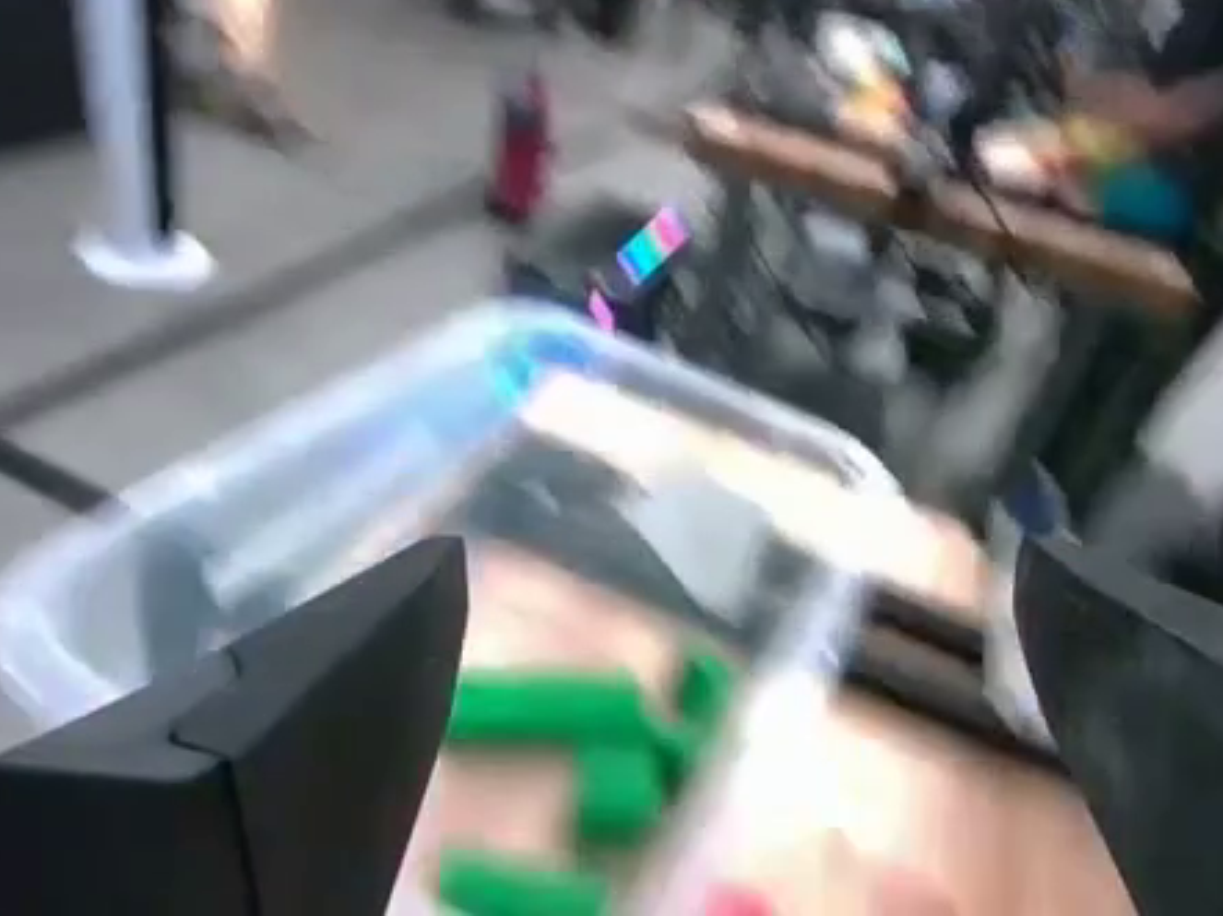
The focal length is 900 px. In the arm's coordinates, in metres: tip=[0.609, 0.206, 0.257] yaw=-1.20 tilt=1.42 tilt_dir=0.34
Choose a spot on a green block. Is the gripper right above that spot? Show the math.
Green block: pixel (516, 707)
Spot straight below the gripper: below the image
Error right in the image ≈ -0.031 m
Error up in the image ≈ 0.179 m
Image right, in the arm's axes = (cos(yaw), sin(yaw)) = (cos(-1.20), sin(-1.20)) = (0.362, -0.932)
Image up, in the arm's axes = (-sin(yaw), cos(yaw)) = (0.932, 0.362)
Move = error right · image right + error up · image up = -0.031 · (0.362, -0.932) + 0.179 · (0.932, 0.362) = (0.156, 0.094) m
New position = tip + move = (0.609, 0.206) + (0.156, 0.094) = (0.765, 0.300) m
Length of the move = √(0.156² + 0.094²) = 0.182 m
Lined up (within 0.02 m)? 0.182 ≥ 0.02, so no
